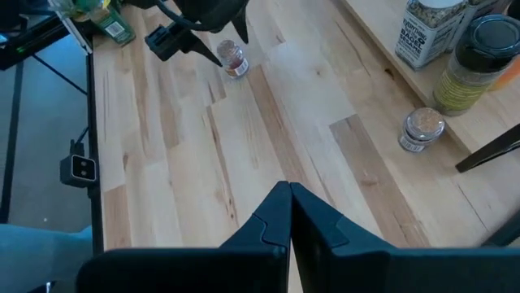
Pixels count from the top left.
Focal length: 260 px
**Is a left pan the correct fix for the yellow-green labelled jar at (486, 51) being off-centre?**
No.

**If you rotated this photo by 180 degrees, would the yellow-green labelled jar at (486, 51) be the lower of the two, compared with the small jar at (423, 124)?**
Yes.

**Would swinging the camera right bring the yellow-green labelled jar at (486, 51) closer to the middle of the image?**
Yes.

